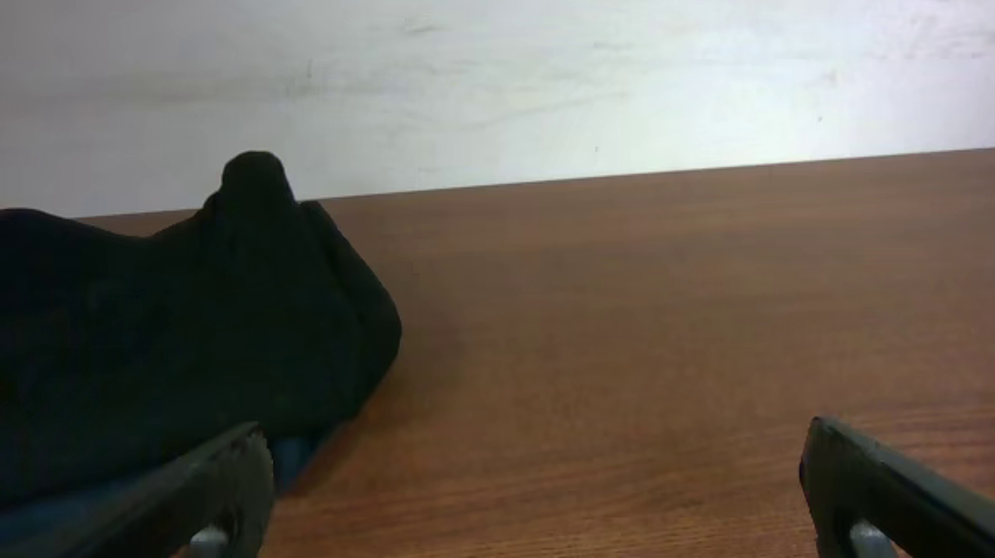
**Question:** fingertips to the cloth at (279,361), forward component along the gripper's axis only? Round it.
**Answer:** About 16 cm along the axis.

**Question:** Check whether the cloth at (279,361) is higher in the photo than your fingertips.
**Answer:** Yes.

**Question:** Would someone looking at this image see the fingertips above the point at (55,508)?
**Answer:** Yes.

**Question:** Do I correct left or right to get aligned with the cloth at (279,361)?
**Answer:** Going by the photo, left.

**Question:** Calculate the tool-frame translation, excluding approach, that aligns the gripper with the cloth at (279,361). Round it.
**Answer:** Move the gripper 14 cm to the left and 11 cm down.

